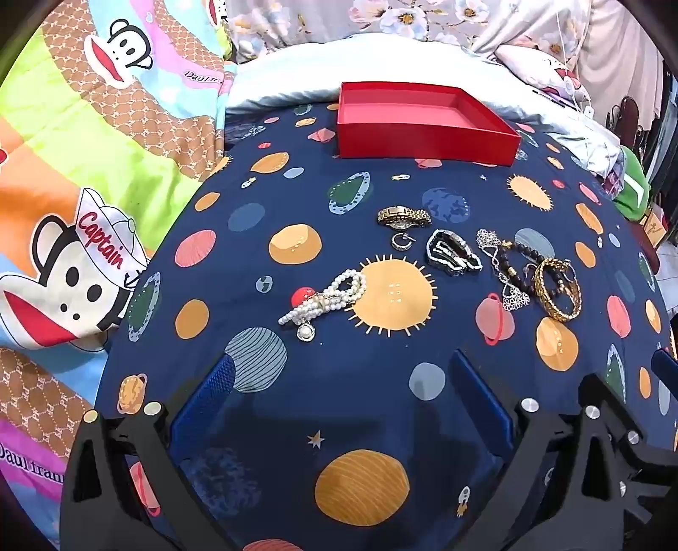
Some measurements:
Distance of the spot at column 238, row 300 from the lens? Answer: 19.4 cm
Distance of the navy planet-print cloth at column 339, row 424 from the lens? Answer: 13.9 cm
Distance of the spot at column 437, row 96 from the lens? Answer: 40.0 cm
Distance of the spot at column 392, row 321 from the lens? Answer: 17.6 cm
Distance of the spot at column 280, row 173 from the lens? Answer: 29.4 cm
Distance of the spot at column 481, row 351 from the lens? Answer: 15.6 cm
